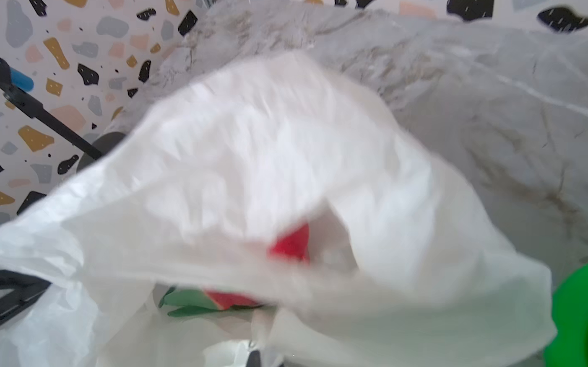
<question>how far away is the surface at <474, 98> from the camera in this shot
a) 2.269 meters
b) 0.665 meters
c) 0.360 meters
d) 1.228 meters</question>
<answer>c) 0.360 meters</answer>
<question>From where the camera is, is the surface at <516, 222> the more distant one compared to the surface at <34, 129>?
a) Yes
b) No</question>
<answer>b) No</answer>
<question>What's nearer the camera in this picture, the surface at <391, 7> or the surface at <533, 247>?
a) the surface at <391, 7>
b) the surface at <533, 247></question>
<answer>b) the surface at <533, 247></answer>
